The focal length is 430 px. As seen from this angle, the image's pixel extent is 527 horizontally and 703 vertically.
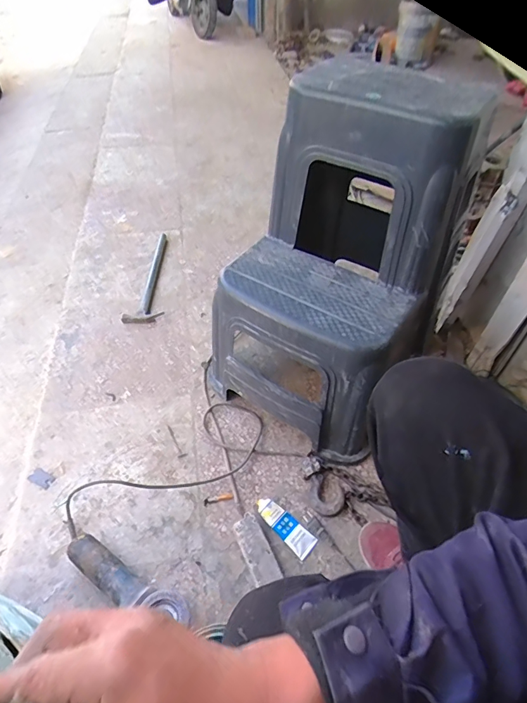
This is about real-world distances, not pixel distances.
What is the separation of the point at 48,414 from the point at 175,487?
402mm

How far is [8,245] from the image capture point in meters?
1.617

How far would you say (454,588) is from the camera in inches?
11.27

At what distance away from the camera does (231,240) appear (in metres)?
1.621

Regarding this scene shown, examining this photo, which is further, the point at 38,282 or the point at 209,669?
the point at 38,282

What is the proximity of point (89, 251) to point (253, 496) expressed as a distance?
1131mm

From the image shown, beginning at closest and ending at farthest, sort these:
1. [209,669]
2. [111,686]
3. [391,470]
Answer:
[111,686] → [209,669] → [391,470]

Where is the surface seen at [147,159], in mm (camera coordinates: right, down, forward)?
(-585, -967, 2143)

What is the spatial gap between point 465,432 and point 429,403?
0.046m

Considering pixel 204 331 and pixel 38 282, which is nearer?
pixel 204 331

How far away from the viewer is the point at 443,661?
10.17 inches

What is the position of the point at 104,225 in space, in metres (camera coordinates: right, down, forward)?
(-0.627, -0.499, 1.683)

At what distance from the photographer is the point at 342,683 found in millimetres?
243

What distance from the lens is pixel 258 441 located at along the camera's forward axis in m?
1.012

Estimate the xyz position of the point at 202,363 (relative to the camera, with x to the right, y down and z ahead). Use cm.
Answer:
(-16.5, 3.3, 115.0)

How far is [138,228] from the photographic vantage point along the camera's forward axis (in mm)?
1665

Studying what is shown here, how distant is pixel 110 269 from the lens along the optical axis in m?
1.489

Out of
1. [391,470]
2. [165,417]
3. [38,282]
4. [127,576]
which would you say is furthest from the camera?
[38,282]

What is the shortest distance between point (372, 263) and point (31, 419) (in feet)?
3.373

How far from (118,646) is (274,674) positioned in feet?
0.307

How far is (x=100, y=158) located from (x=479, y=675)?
7.858 ft

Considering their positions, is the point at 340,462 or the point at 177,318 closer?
the point at 340,462

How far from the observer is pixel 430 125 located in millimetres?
722
